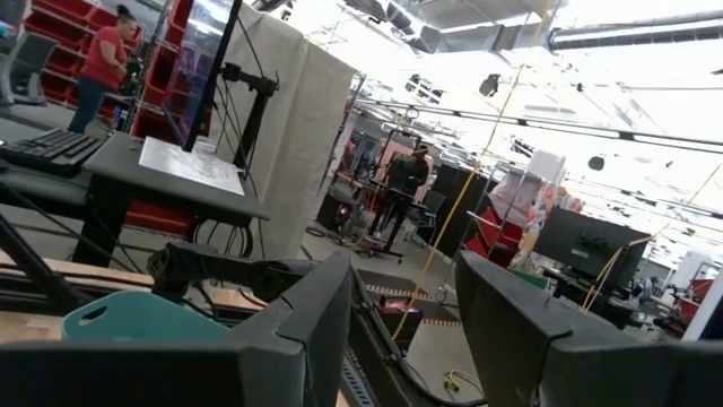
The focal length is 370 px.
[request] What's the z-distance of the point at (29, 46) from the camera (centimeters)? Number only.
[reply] 322.5
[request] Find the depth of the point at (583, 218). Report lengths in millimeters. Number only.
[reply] 2762
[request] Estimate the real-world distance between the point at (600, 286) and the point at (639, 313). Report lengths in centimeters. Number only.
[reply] 46.1
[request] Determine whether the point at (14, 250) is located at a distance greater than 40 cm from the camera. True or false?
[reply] True
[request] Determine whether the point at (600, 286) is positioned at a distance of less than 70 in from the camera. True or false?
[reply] False
